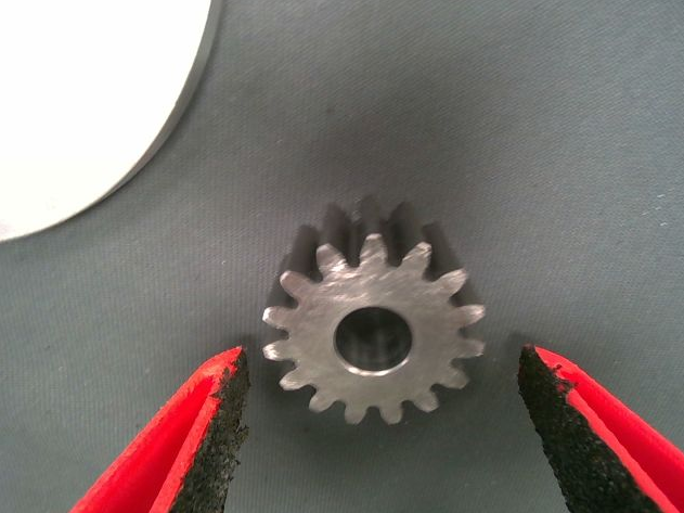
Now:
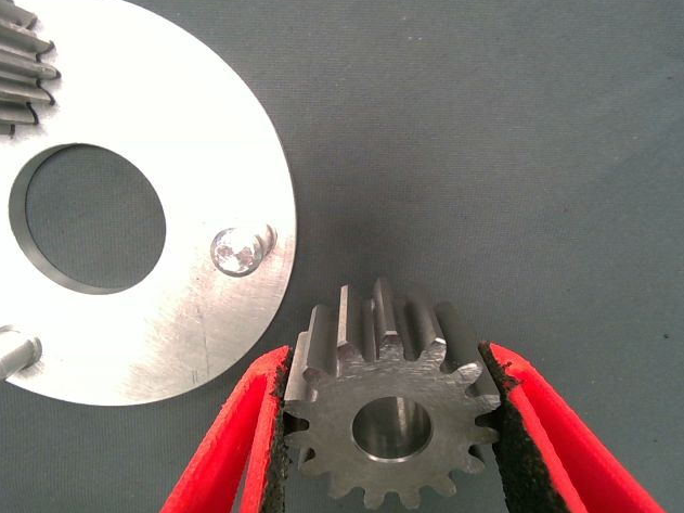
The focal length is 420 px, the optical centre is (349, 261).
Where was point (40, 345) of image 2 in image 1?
out of view
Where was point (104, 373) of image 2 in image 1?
out of view
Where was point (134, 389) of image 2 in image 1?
out of view
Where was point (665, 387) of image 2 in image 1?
out of view
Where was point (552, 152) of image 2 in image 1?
out of view
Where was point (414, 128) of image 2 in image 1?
out of view
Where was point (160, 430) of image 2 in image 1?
[12, 297]
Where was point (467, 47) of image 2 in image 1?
out of view
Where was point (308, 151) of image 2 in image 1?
out of view
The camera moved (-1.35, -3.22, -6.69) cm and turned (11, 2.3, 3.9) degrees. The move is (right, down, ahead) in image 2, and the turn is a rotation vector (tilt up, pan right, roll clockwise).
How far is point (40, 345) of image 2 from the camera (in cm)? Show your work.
Match in image 1: out of view, so can't triangulate
Estimated depth ≈ 14.7 cm
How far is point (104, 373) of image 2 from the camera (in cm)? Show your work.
Match in image 1: out of view, so can't triangulate
Estimated depth ≈ 15.1 cm
